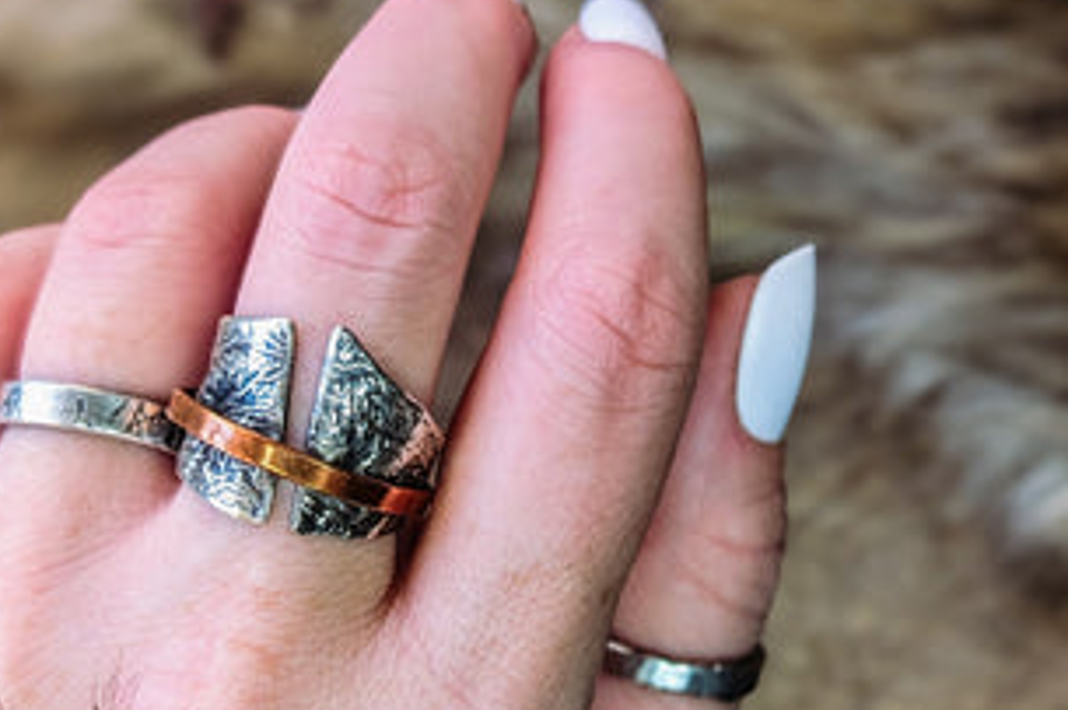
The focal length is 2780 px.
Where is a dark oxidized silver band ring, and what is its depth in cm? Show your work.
Position in the image: (85, 410)
Endpoints: (1, 396), (180, 431)
Size in the image = sqrt((180 - 1)^2 + (431 - 396)^2) = 182 px
Physical size: about 1.8 cm
Distance = focal length * physical size / size in the image = 2780 * 1.8 / 182 = 27.5 cm
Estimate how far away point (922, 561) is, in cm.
29.1
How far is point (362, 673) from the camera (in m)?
0.268
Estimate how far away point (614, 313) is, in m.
0.265
